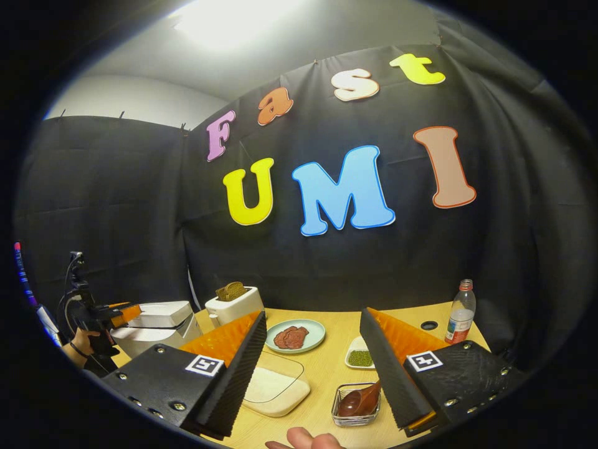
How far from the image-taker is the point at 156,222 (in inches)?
39.53

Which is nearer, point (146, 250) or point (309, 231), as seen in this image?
point (309, 231)

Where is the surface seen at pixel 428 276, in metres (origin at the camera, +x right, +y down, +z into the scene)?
(0.409, 0.187, 0.520)

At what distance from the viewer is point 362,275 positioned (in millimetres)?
632

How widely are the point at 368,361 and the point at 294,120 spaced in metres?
0.991

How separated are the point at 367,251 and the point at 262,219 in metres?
0.454

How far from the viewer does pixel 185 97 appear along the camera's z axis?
1640 mm

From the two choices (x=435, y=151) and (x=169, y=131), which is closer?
(x=435, y=151)

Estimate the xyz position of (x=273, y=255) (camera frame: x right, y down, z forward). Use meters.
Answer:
(-0.109, 0.146, 0.820)

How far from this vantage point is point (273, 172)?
80.9 centimetres

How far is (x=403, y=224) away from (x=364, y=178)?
206 mm

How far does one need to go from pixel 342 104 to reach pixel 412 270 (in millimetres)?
734

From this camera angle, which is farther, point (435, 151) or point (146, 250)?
point (146, 250)

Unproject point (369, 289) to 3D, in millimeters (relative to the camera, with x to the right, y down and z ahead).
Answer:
(239, 254, 623)

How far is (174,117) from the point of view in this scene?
55.81 inches

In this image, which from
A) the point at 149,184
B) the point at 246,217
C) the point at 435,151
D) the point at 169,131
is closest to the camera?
the point at 435,151

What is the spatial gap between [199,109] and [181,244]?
5.675ft

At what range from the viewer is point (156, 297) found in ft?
2.845

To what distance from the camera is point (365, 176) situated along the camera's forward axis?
1.983ft

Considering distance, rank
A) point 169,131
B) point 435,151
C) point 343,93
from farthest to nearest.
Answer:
point 169,131 > point 343,93 > point 435,151

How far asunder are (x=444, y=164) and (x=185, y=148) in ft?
5.040

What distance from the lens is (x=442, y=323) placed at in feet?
1.322

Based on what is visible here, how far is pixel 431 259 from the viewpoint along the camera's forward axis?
515mm
